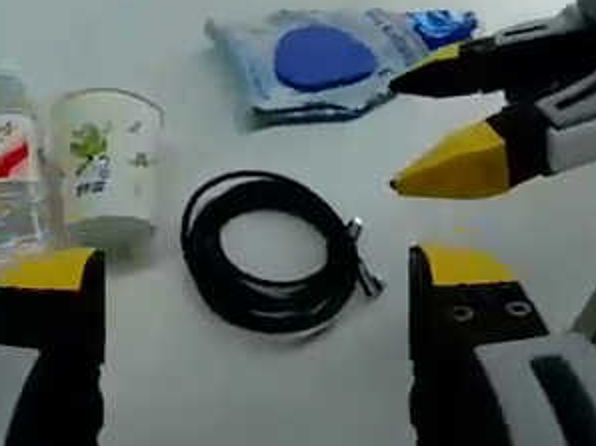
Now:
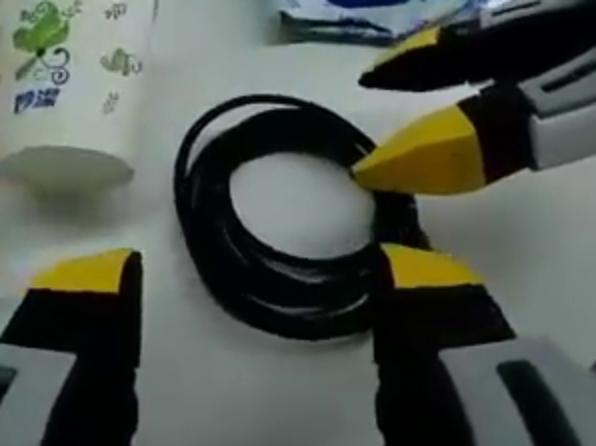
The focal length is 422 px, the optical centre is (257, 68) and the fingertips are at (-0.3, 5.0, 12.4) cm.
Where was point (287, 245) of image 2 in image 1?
[262, 272]
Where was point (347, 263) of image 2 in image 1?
[307, 281]
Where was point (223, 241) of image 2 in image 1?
[217, 272]
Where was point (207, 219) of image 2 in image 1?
[205, 257]
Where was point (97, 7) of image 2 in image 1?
[122, 125]
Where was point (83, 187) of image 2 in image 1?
[122, 240]
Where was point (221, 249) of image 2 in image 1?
[216, 277]
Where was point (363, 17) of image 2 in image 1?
[323, 100]
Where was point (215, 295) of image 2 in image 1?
[213, 312]
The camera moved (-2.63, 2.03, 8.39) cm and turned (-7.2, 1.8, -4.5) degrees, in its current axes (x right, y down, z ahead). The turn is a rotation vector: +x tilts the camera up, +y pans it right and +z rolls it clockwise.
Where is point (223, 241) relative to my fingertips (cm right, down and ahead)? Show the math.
In image 1: (217, 272)
Lens distortion: too large to triangulate
Depth by eye: about 15.4 cm
Right of the camera: about -1.3 cm
Down from the camera: about 6.7 cm
From the fingertips = (right, down, depth) - fingertips = (-1.3, 6.7, 15.4) - (-0.3, 5.0, 12.4) = (-1.0, 1.7, 3.0) cm
Between the fingers? no
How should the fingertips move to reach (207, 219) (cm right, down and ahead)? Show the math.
In image 1: (205, 257)
Lens distortion: too large to triangulate
Depth by eye: about 15.9 cm
Right of the camera: about -2.0 cm
Down from the camera: about 6.0 cm
From the fingertips = (right, down, depth) - fingertips = (-2.0, 6.0, 15.9) - (-0.3, 5.0, 12.4) = (-1.7, 1.0, 3.5) cm
Between the fingers? no
